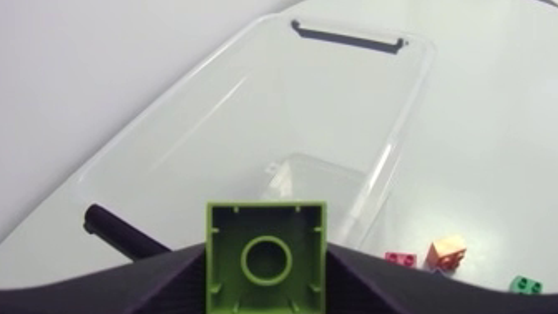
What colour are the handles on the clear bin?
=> The handles are black.
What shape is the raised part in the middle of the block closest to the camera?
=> It is a round ring.
Find the depth of the surface at (253, 50).
=> 371 millimetres
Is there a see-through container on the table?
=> Yes, there is a clear plastic container on the table.
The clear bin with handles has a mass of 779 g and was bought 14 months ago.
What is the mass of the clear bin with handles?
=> The clear bin has a mass of 779 g.
